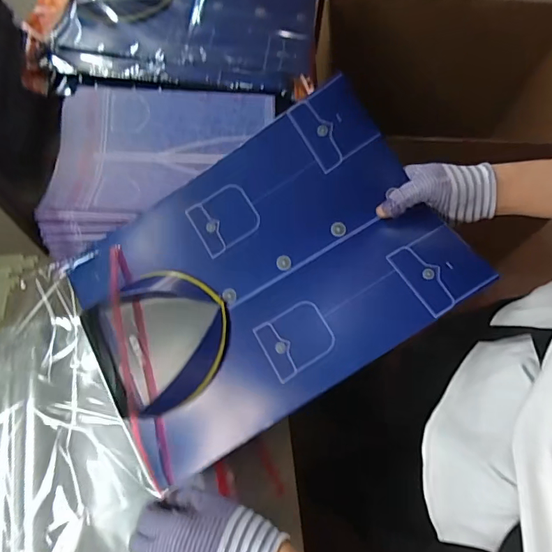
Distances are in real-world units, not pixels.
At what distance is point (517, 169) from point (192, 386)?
38.6 centimetres

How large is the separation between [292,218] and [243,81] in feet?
0.976

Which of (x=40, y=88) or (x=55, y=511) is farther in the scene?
(x=40, y=88)

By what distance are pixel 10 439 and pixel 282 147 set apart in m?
0.434

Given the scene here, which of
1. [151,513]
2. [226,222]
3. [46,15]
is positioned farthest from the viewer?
[46,15]

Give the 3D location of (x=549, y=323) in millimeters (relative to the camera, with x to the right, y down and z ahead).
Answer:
(225, 39, 365)

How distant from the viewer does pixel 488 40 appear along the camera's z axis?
1.115 m

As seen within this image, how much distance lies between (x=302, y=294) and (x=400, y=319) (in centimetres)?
10.3

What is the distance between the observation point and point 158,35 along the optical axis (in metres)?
0.730

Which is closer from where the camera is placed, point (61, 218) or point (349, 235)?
point (349, 235)

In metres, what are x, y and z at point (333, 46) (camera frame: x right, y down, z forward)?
(0.137, -0.550, 1.058)

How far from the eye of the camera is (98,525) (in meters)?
0.476

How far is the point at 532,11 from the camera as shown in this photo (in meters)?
1.071

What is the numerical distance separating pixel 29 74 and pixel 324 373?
622mm

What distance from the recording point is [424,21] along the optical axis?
1051 mm

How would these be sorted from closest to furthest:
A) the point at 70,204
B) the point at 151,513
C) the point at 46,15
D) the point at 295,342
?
the point at 151,513
the point at 295,342
the point at 70,204
the point at 46,15

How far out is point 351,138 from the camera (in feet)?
1.547

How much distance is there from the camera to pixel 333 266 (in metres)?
0.469

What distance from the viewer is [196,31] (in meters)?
0.726

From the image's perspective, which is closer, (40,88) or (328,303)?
(328,303)

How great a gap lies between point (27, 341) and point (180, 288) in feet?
0.717

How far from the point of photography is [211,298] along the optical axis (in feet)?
1.578

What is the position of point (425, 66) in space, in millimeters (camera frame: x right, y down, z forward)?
(389, -546, 1151)
